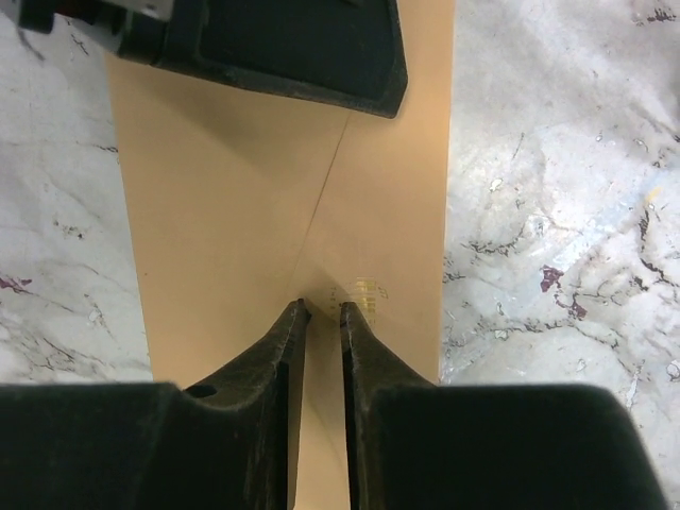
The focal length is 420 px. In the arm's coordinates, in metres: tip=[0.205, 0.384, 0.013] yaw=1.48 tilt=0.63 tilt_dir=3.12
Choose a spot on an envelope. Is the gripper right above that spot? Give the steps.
Envelope: pixel (268, 201)
Going straight down, the gripper lands at: (327, 309)
Offset right in the image ≈ -0.020 m
Offset up in the image ≈ 0.039 m
Image right, in the arm's axes = (cos(yaw), sin(yaw)) = (cos(1.48), sin(1.48)) = (0.091, 0.996)
Image up, in the arm's axes = (-sin(yaw), cos(yaw)) = (-0.996, 0.091)
Move = offset right × image right + offset up × image up = -0.020 × (0.091, 0.996) + 0.039 × (-0.996, 0.091) = (-0.041, -0.016) m
New position = tip + move = (0.205, 0.384) + (-0.041, -0.016) = (0.164, 0.368) m
Distance to move = √((-0.041)² + (-0.016)²) = 0.044 m
Lined up (within 0.02 m)? 0.044 ≥ 0.02, so no
